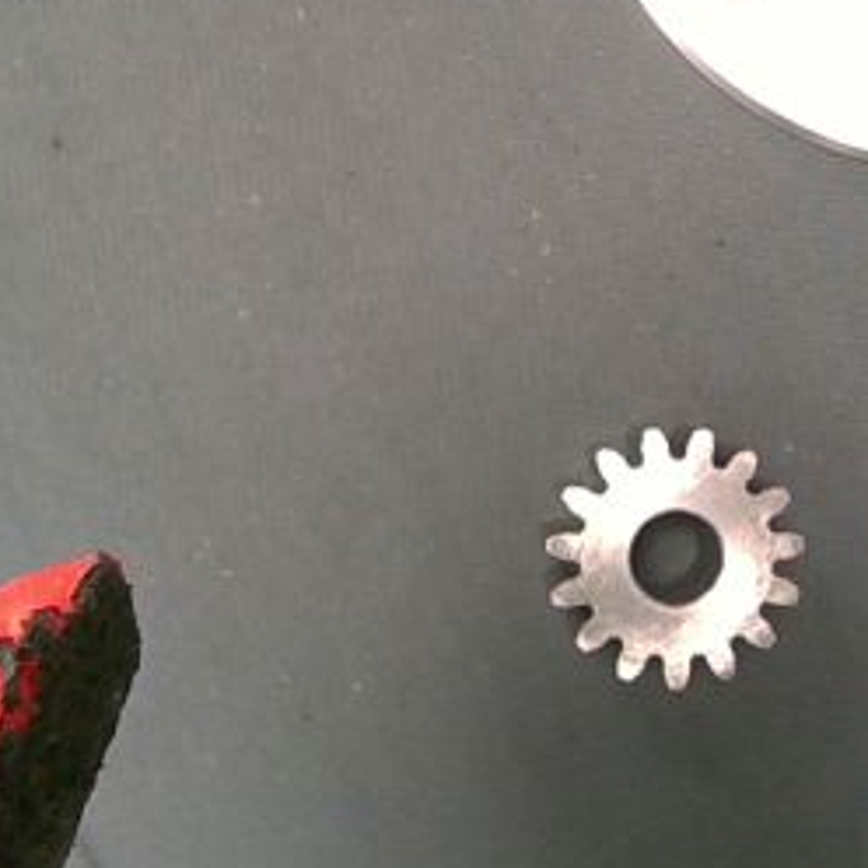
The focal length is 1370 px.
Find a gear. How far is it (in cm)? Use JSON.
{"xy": [677, 484], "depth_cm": 21.8}
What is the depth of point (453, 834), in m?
0.232
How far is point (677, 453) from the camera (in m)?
0.241
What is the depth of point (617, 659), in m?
0.237
